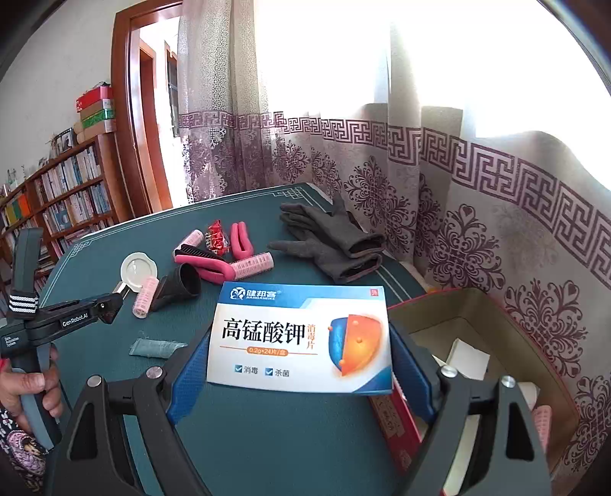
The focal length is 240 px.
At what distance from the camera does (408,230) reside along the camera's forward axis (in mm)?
316

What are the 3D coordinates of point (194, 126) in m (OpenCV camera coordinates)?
(-0.291, -0.367, 0.516)

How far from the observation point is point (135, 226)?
0.511 metres

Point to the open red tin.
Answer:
[496,343]

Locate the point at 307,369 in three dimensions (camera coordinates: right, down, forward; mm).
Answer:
(2, 46, 92)

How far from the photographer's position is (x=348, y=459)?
0.482 ft

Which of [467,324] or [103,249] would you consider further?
[103,249]

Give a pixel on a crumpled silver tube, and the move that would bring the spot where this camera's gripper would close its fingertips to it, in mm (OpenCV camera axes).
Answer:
(156, 347), offset (-177, 70, 103)

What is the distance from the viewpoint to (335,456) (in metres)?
0.152

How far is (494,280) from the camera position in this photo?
8.44 inches

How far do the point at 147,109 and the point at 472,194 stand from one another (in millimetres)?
2729

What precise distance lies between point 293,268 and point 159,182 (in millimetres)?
2344

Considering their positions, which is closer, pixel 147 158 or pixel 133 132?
pixel 133 132

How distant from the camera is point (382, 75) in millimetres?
286

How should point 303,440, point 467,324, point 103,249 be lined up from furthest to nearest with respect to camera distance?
1. point 103,249
2. point 467,324
3. point 303,440

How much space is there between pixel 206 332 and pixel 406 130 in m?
0.285

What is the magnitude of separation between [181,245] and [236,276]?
127mm

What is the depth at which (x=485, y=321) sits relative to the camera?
0.223m

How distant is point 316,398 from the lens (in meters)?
0.202
